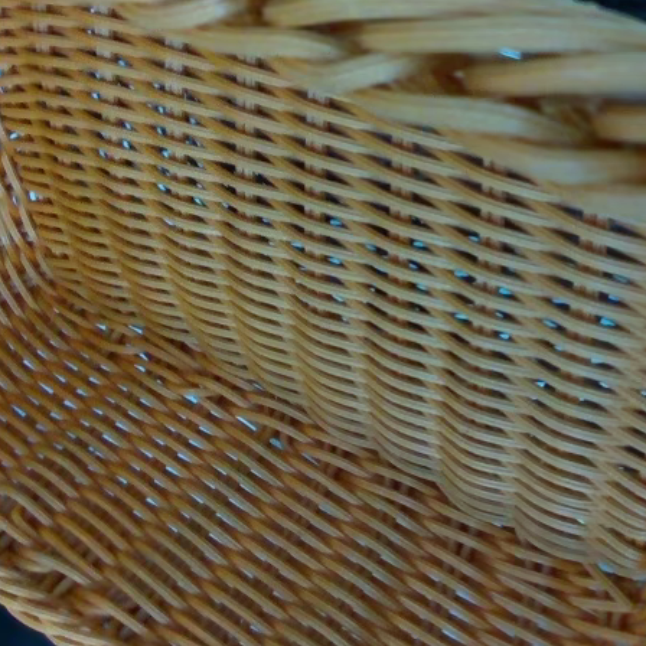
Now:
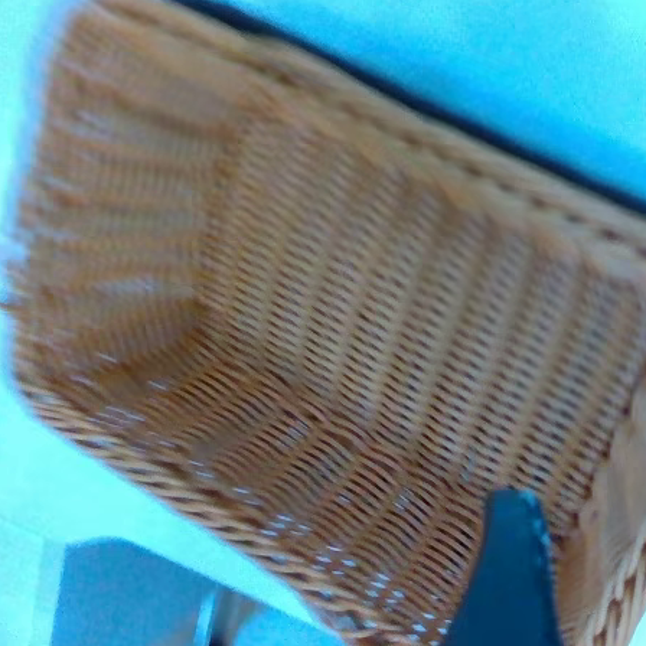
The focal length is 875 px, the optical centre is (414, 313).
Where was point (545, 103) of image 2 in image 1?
out of view
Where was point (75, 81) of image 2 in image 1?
out of view
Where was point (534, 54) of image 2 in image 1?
out of view
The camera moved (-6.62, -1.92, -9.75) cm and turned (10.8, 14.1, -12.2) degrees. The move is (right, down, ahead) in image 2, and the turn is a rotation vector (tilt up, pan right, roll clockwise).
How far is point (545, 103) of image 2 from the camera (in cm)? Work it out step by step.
Match in image 1: out of view, so can't triangulate
Estimated depth ≈ 41.1 cm
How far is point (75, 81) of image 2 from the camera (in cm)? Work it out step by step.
Match in image 1: out of view, so can't triangulate
Estimated depth ≈ 37.3 cm
